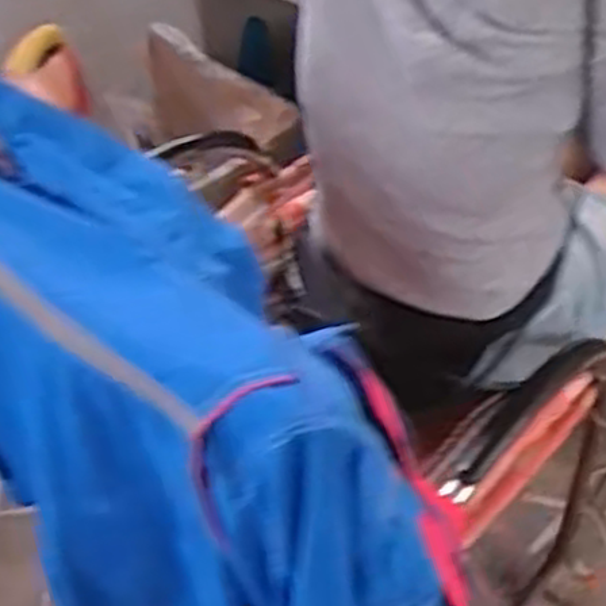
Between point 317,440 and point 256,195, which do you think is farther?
point 256,195

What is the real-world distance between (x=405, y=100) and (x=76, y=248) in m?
0.290

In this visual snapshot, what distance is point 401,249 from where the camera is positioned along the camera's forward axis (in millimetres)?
955

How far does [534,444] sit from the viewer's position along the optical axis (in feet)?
3.594

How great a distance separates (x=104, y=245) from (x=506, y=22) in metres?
0.339

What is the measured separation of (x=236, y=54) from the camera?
1.880m

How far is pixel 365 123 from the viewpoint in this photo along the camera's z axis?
2.795 feet

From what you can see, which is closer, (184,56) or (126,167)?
(126,167)

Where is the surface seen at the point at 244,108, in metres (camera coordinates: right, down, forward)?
(-0.097, -0.327, 1.685)

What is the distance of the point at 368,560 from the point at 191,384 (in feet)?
0.601

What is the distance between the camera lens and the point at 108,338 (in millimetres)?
660

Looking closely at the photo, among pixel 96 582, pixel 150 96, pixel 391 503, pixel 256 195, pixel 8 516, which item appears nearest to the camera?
pixel 391 503

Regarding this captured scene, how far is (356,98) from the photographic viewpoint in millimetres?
850

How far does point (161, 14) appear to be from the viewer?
191.7 cm

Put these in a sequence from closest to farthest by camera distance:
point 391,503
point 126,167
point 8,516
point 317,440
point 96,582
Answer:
point 317,440, point 391,503, point 126,167, point 96,582, point 8,516

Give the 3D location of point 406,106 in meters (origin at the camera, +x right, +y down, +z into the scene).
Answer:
(0.086, -0.161, 0.806)

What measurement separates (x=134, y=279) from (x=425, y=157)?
286 millimetres

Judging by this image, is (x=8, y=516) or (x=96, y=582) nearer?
(x=96, y=582)

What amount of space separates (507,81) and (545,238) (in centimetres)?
21.3

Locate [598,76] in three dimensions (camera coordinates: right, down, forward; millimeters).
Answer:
(238, -182, 774)

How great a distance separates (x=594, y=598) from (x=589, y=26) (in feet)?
3.561

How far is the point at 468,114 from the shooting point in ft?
2.589

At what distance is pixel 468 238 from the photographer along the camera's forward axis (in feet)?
2.992
